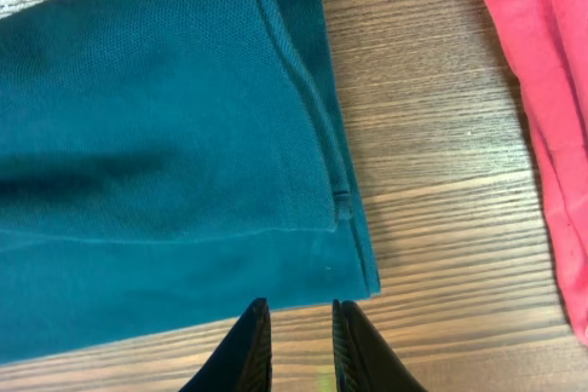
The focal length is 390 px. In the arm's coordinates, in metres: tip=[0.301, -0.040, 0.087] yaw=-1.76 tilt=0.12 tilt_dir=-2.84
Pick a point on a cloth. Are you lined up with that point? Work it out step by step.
Cloth: pixel (143, 196)
Spot straight below the gripper: (301, 159)
Gap right in the image ≈ -0.070 m
Gap up in the image ≈ -0.018 m
Image right, in the arm's axes = (cos(yaw), sin(yaw)) = (cos(-1.76), sin(-1.76)) = (-0.188, -0.982)
Image up, in the arm's axes = (-sin(yaw), cos(yaw)) = (0.982, -0.188)
Move = gap right × image right + gap up × image up = -0.070 × (-0.188, -0.982) + (-0.018) × (0.982, -0.188) = (-0.005, 0.072) m
Goal = tip + move = (0.301, -0.040) + (-0.005, 0.072) = (0.296, 0.032) m
Distance to move = √((-0.005)² + 0.072²) = 0.072 m
Lined up (within 0.02 m)? 0.072 ≥ 0.02, so no
